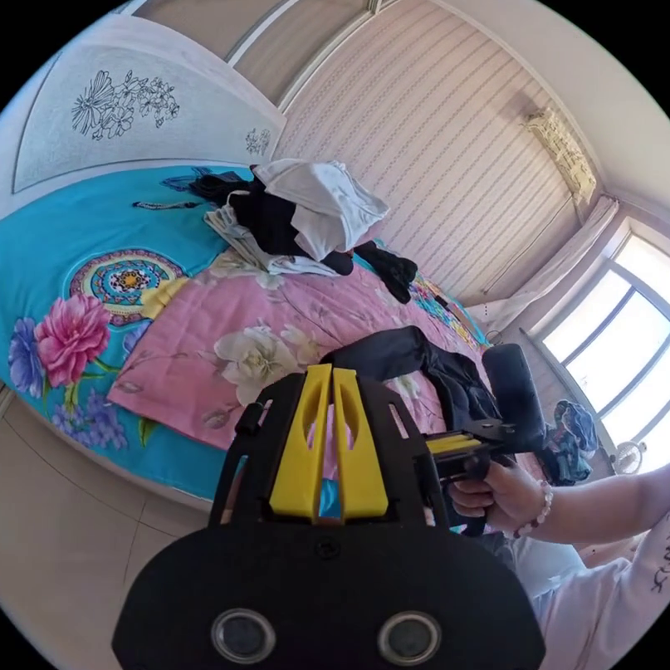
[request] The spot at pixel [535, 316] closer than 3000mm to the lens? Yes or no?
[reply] Yes.
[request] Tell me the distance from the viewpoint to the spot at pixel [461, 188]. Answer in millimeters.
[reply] Approximately 1698mm.
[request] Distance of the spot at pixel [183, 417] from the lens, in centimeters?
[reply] 20.6cm, roughly.
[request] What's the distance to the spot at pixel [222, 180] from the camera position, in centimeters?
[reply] It's about 64.1cm away.
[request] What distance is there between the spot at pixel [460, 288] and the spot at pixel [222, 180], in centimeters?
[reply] 232.7cm or so.
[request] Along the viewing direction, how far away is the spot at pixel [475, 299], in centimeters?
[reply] It's about 230.6cm away.
